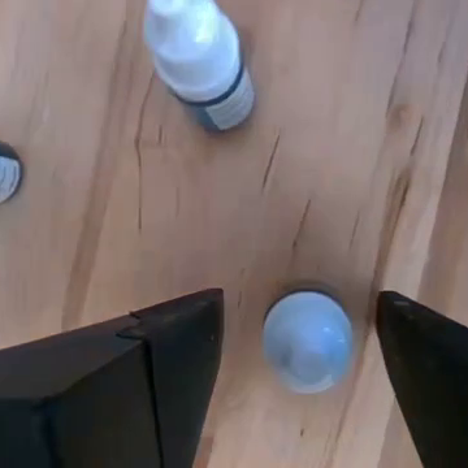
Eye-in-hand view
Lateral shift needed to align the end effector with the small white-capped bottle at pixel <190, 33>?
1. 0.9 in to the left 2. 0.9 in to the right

1

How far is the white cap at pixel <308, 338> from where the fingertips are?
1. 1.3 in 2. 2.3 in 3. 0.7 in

3

